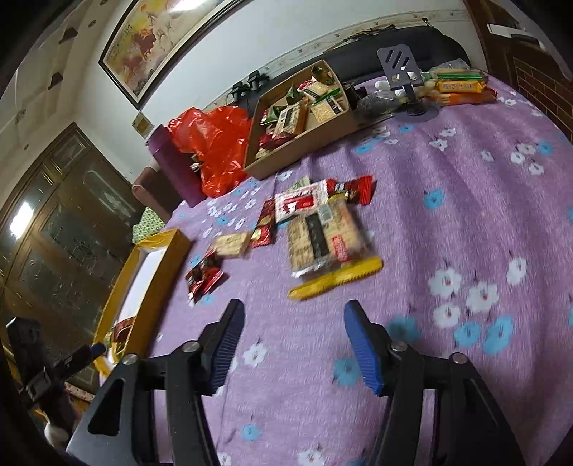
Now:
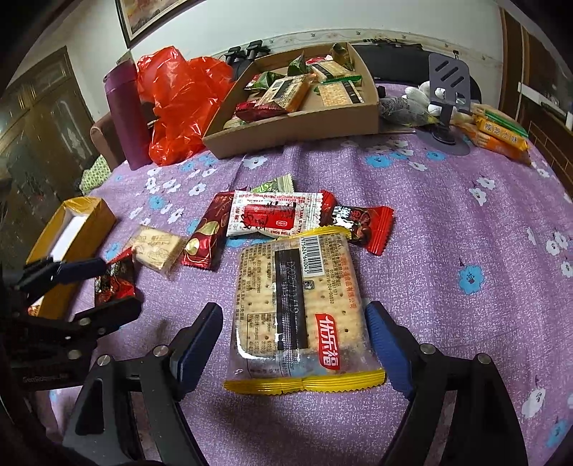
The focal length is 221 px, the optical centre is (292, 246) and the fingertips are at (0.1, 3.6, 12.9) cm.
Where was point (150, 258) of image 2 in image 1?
[229, 250]
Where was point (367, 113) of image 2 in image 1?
[346, 118]
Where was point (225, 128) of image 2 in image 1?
[257, 158]
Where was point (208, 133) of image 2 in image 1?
[246, 164]
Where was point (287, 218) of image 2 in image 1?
[309, 200]
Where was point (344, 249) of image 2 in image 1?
[342, 203]
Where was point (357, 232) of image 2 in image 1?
[350, 195]
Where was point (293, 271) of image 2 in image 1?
[316, 223]
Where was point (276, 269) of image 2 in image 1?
[307, 225]
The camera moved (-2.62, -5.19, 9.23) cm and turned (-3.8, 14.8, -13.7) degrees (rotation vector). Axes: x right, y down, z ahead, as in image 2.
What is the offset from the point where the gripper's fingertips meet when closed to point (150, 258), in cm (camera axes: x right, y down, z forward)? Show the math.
Match in image 1: (229, 250)
Lens distortion: significant, but it mostly cancels in the depth
Without the rotation = (229, 250) rotated by (3.8, -14.8, 13.7) degrees = (164, 211)
Disparity in y = 211 - 258 = -47 px
Pixels from centre = 211 - 246 = -35 px
Depth = (focal length * move down - pixels from centre * move ahead) / disparity = (221 * (-5.19) - (-35) * 9.23) / (-47) = (-1146.99 - (-323.05)) / (-47) = -823.94 / (-47) = 17.5 cm
Right of the camera ≈ -13.1 cm
Down from the camera ≈ 1.1 cm
From the fingertips = (right, down, depth) - fingertips = (-13.1, 1.1, 17.5) - (0.1, 3.6, 12.9) = (-13.2, -2.5, 4.6) cm
Between the fingers? no
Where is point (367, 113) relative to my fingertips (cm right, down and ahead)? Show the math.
Match in image 1: (346, 118)
Lens distortion: too large to triangulate
Estimated depth ≈ 17.7 cm
Right of the camera ≈ 7.3 cm
Down from the camera ≈ -13.0 cm
From the fingertips = (right, down, depth) - fingertips = (7.3, -13.0, 17.7) - (0.1, 3.6, 12.9) = (7.2, -16.6, 4.8) cm
Between the fingers? no
